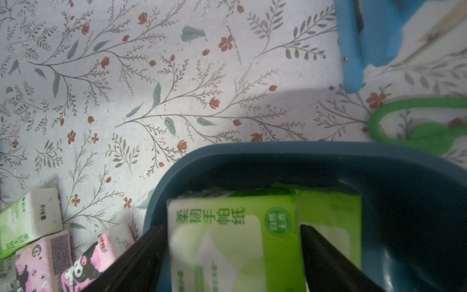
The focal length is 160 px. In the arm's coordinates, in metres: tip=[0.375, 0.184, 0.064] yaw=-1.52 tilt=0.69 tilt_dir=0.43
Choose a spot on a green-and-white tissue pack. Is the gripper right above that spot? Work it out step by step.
Green-and-white tissue pack: at (220, 252)
Spot straight below the gripper: (232, 236)
Error right in the picture ≈ -0.003 m
Error up in the picture ≈ -0.005 m
Picture right, in the arm's axes = (cos(yaw), sin(yaw)) = (cos(-1.52), sin(-1.52)) = (0.051, -0.999)
Picture up, in the arm's axes = (-sin(yaw), cos(yaw)) = (0.999, 0.051)
Move = error right × picture right + error up × picture up = -0.003 × (0.051, -0.999) + (-0.005) × (0.999, 0.051) = (-0.005, 0.003) m
Target = tip + move = (0.375, 0.184) + (-0.005, 0.003) = (0.370, 0.187) m
Length of the move = √((-0.005)² + 0.003²) = 0.006 m
Lined up (within 0.02 m)? 0.006 < 0.02, so yes
